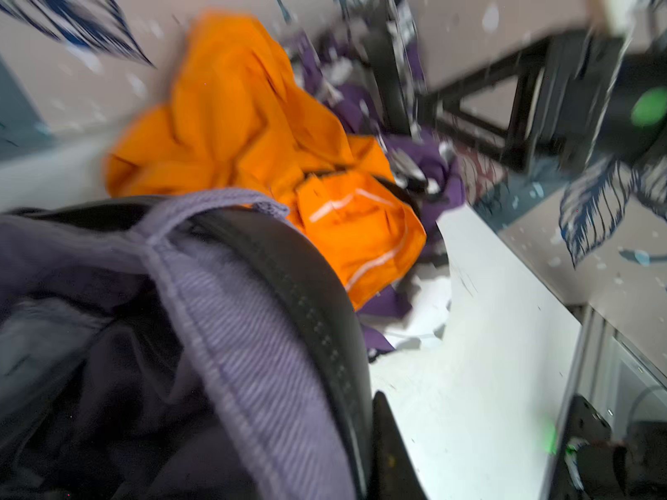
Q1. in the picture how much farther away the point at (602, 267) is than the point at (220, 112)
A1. 14.9 centimetres

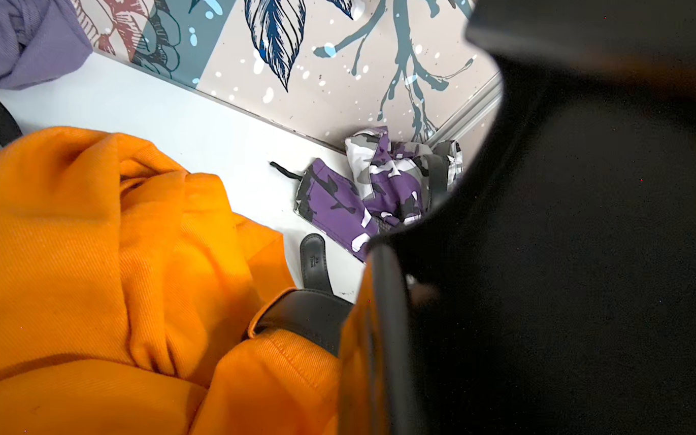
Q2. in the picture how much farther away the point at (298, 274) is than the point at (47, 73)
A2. 14.9 centimetres

